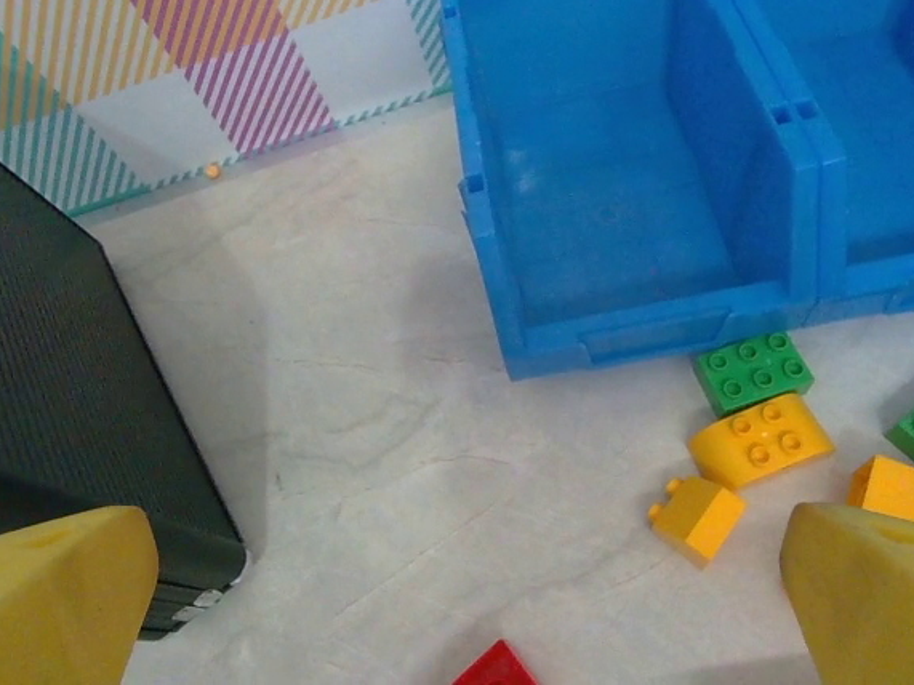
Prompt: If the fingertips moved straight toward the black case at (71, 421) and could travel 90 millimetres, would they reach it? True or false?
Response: false

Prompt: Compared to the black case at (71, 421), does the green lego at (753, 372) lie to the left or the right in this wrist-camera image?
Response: right

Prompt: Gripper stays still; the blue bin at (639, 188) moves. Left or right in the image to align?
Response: left

